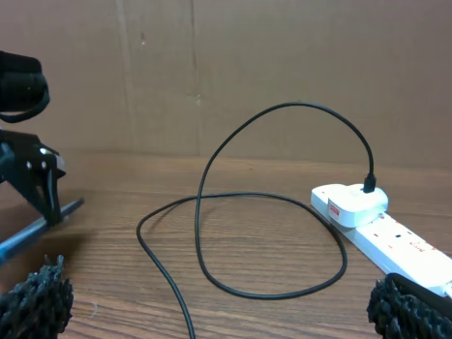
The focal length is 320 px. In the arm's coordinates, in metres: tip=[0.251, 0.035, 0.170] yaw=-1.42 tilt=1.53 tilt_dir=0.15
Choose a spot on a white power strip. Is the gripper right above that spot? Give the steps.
White power strip: at (400, 252)
Going straight down, the gripper lands: below the image
Gap right in the image ≈ 0.177 m
Gap up in the image ≈ 0.189 m
Image right, in the arm's axes = (cos(yaw), sin(yaw)) = (cos(-1.42), sin(-1.42)) = (0.150, -0.989)
Image up, in the arm's axes = (-sin(yaw), cos(yaw)) = (0.989, 0.150)
Move = gap right × image right + gap up × image up = 0.177 × (0.150, -0.989) + 0.189 × (0.989, 0.150) = (0.213, -0.147) m
Target = tip + move = (0.251, 0.035) + (0.213, -0.147) = (0.464, -0.112) m
Distance to move = √(0.213² + (-0.147)²) = 0.259 m
Lined up (within 0.02 m)? 0.259 ≥ 0.02, so no
